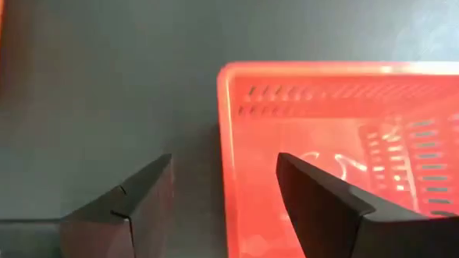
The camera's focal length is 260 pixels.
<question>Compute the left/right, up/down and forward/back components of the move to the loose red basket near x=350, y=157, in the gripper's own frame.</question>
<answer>right by 8.4 cm, then down by 2.4 cm, then forward by 5.6 cm</answer>
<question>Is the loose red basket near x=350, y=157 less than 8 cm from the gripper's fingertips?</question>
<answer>no</answer>
